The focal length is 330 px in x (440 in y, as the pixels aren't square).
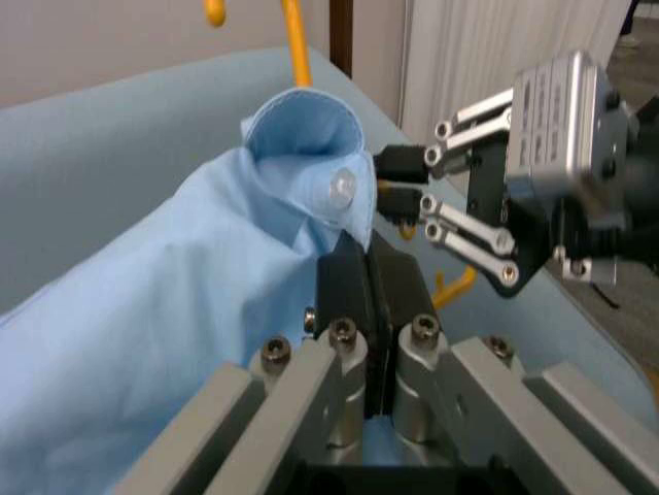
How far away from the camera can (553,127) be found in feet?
0.45

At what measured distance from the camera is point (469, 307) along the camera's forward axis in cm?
52.8

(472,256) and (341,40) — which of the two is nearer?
(472,256)

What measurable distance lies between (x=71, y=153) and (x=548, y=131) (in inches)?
19.71

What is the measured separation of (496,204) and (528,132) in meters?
0.05

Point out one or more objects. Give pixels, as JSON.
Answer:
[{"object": "clear button", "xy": [340, 186]}]

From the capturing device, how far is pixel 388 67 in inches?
42.98

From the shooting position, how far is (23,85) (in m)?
0.47

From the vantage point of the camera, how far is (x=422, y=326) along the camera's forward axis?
0.314 ft

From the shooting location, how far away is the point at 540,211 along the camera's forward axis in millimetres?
162

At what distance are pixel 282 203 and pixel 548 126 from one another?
116mm

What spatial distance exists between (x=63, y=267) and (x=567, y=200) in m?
0.53

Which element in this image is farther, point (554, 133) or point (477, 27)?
point (477, 27)

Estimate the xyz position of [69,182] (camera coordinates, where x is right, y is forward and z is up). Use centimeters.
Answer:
(-32.5, 41.8, 6.5)

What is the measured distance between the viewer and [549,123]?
0.459 feet

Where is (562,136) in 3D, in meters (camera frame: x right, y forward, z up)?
(0.097, 0.135, 0.035)

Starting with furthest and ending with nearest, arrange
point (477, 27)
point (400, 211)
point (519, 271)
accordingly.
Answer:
point (477, 27)
point (400, 211)
point (519, 271)

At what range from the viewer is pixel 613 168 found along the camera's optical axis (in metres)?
0.14
